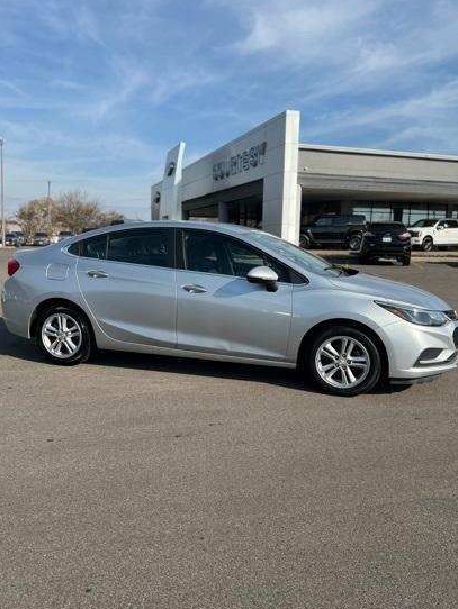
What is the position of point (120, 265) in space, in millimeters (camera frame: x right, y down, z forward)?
(-1162, -418, 6197)

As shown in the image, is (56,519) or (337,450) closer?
(56,519)

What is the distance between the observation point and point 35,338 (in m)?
6.49

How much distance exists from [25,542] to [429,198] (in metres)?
35.3

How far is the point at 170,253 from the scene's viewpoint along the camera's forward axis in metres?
6.07

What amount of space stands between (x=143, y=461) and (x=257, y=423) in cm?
112

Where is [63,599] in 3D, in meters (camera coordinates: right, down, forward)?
(-0.72, 1.28, 2.49)

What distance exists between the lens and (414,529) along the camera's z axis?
3097mm

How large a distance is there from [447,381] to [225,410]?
101 inches

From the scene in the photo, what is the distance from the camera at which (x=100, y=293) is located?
614 centimetres

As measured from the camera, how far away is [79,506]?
3284mm

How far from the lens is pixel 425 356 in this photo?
5261 mm

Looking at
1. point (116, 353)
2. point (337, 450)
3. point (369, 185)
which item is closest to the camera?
point (337, 450)

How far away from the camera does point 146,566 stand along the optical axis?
8.95 ft

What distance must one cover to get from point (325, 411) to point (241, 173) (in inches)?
1093

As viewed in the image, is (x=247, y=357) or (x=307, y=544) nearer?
(x=307, y=544)

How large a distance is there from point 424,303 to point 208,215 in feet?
181

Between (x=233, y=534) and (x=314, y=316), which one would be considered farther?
(x=314, y=316)

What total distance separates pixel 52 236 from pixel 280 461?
2422 inches

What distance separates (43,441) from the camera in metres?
4.21

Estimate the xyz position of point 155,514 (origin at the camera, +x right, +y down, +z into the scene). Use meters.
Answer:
(-0.41, 1.17, 3.21)

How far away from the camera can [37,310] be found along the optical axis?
21.1 feet

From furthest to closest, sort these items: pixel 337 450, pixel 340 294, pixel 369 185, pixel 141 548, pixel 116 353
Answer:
pixel 369 185
pixel 116 353
pixel 340 294
pixel 337 450
pixel 141 548
